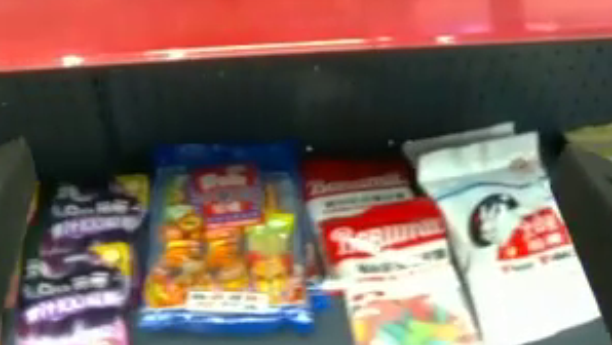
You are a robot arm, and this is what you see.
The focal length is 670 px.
In this photo, does the snack packets located at 228,237 lie less than 360mm from the point the shot was taken from?
Answer: no
Relative to the camera, is the spot at pixel 352,17 farther off than the spot at pixel 181,187?
Answer: no
Depth of the spot at pixel 255,155 from the viewer? A rough figure will do.
Answer: 746mm
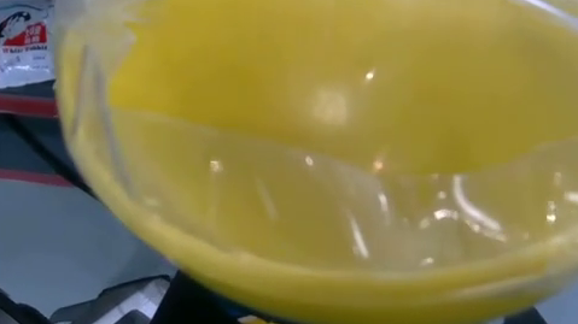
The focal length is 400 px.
In this photo, does the spot at pixel 42,198 lie less than 600mm from the point the shot was taken from?
Answer: no
Relative to the camera, is the spot at pixel 34,19 farther off than the spot at pixel 50,137?
Answer: no
Depth of the spot at pixel 27,100 from the viewer? A rough figure will do.
Answer: 801mm
